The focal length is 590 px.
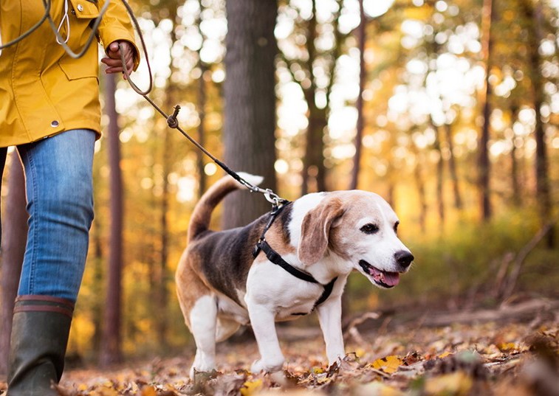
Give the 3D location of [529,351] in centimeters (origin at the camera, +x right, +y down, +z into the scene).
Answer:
(108, 66, 252)

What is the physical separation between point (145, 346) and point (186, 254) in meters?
13.1

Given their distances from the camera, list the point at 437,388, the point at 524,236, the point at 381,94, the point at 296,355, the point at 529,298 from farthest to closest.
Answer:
the point at 381,94
the point at 524,236
the point at 529,298
the point at 296,355
the point at 437,388

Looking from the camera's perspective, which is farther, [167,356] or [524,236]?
[524,236]

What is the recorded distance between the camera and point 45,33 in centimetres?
283

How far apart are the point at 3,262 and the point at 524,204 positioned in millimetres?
14672

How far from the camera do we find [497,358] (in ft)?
9.91

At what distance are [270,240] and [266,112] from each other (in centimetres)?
463

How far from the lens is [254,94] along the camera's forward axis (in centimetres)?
816

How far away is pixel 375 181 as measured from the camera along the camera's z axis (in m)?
32.7

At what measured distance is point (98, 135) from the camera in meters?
3.04

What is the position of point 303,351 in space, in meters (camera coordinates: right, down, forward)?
(0.33, 2.06, 7.84)

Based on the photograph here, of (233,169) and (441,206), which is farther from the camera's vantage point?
(441,206)

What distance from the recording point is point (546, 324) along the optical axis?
22.2 feet

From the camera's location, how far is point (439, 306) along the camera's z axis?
13391 millimetres

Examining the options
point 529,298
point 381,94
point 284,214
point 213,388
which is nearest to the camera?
point 213,388

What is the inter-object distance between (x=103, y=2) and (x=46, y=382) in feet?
6.65

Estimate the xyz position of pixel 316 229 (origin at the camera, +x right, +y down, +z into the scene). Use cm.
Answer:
(22, 19, 354)

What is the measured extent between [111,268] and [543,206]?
1135 cm

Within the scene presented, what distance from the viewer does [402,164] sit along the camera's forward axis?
31203mm

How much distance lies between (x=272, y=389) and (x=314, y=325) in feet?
34.8

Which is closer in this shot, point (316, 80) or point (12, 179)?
point (12, 179)

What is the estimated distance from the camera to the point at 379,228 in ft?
11.6
